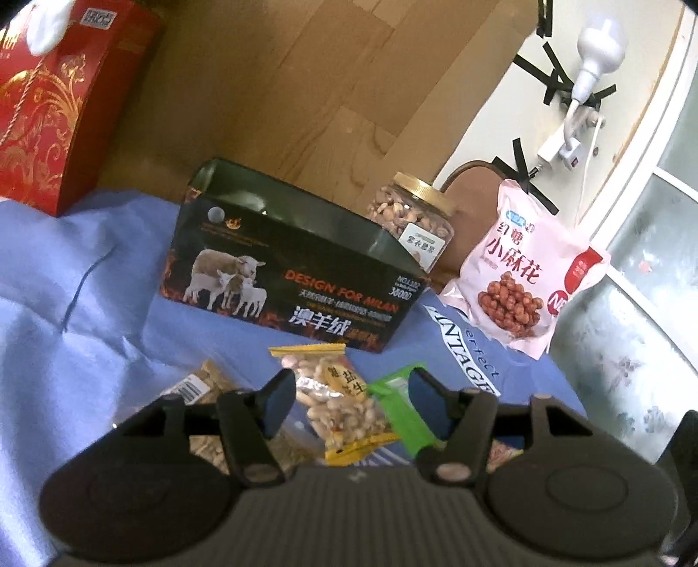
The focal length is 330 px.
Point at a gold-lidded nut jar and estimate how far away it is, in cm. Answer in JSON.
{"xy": [408, 207], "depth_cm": 36.1}
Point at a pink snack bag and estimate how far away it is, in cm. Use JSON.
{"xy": [514, 284], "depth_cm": 46.1}
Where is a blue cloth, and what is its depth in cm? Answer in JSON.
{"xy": [93, 343], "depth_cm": 13.5}
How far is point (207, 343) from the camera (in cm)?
19.5
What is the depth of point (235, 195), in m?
0.291
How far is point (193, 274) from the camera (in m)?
0.202
